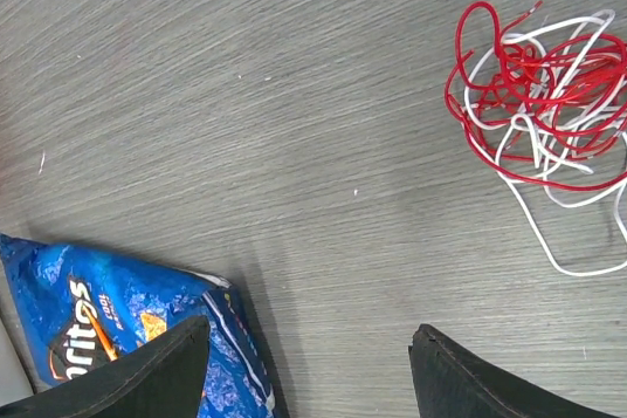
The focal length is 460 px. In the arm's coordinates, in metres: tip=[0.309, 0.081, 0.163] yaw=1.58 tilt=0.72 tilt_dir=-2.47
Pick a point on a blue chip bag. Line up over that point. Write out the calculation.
Blue chip bag: at (89, 305)
Going straight down, the gripper lands at: (429, 235)
Offset right in the picture ≈ -0.293 m
Offset up in the picture ≈ -0.094 m
Picture right, in the arm's axes = (cos(yaw), sin(yaw)) = (cos(1.58), sin(1.58)) = (-0.009, 1.000)
Picture up, in the arm's axes = (-sin(yaw), cos(yaw)) = (-1.000, -0.009)
Move = offset right · picture right + offset up · picture up = -0.293 · (-0.009, 1.000) + (-0.094) · (-1.000, -0.009) = (0.097, -0.292) m
Goal = tip + move = (0.309, 0.081) + (0.097, -0.292) = (0.406, -0.211) m
Distance to move = √(0.097² + (-0.292)²) = 0.308 m
Lined up before the move (within 0.02 m)? 0.308 ≥ 0.02, so no
